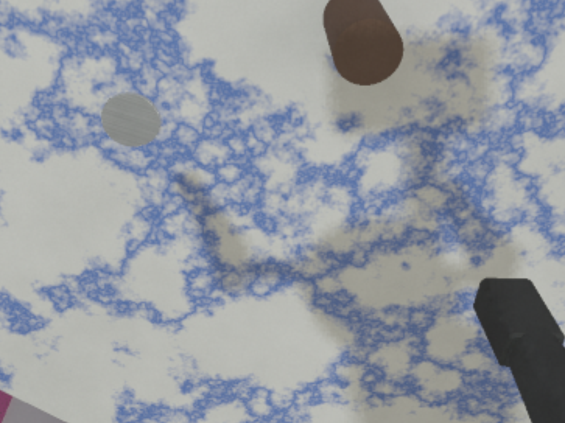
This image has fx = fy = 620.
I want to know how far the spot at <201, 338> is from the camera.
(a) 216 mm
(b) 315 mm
b
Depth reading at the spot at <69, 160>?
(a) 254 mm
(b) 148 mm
a
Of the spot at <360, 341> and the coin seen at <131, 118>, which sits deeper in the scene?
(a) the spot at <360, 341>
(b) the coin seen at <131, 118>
a
